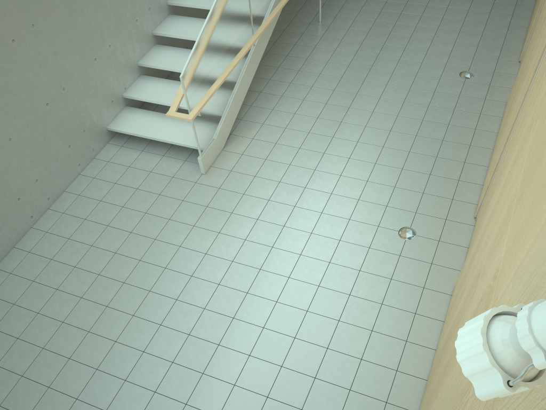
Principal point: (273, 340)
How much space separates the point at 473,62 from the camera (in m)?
6.29

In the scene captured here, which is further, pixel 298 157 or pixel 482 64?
pixel 482 64

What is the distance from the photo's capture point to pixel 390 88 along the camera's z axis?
6134 millimetres

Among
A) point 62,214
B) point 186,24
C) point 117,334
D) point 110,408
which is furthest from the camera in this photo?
point 186,24

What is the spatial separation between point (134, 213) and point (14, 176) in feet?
4.18

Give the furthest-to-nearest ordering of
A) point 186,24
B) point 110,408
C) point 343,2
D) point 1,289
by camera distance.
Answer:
1. point 343,2
2. point 186,24
3. point 1,289
4. point 110,408

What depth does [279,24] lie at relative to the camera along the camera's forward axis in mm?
7265

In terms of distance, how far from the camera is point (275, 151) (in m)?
5.66

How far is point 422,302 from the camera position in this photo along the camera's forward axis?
4.34m

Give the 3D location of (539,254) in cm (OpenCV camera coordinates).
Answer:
(78, -25, 132)

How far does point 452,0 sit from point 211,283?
21.2 ft

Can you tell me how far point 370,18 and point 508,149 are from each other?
483cm

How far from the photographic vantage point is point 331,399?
3.91 metres

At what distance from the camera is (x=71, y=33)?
16.5 feet

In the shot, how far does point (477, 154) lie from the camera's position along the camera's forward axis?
17.5 ft

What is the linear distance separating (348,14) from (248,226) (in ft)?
15.6

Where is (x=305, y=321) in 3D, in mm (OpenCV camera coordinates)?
(309, -183, 4337)

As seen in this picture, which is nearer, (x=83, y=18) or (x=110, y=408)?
(x=110, y=408)

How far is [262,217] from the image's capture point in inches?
200

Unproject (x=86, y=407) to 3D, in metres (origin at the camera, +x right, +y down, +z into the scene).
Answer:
(-1.67, 0.59, 4.06)

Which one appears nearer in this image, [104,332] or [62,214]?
[104,332]

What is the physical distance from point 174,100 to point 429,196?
2.97 meters

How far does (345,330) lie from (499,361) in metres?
3.70
